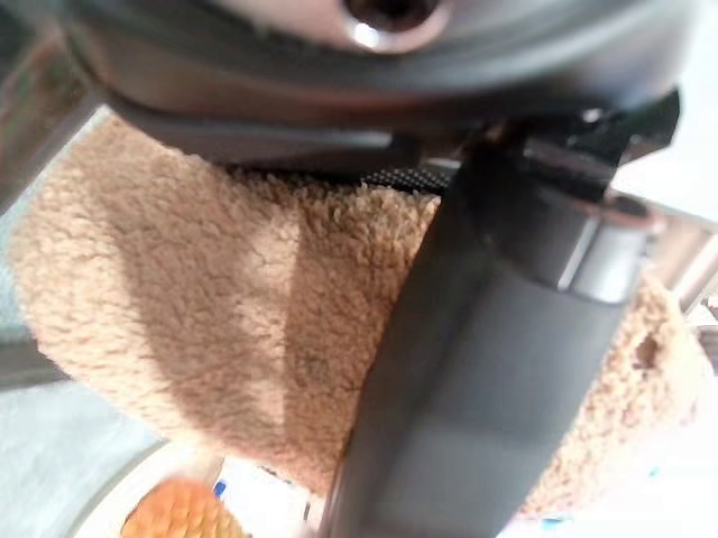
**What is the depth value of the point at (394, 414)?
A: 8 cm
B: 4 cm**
A

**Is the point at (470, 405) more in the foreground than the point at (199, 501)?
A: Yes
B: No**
A

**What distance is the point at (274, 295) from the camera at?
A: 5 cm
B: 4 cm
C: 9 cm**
C

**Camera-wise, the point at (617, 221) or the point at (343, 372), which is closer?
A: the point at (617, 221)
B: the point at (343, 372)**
A

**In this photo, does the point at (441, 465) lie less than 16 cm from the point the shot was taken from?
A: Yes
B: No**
A

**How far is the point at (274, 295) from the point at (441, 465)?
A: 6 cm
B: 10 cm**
A

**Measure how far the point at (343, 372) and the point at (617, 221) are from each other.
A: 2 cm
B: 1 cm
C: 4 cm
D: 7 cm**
D

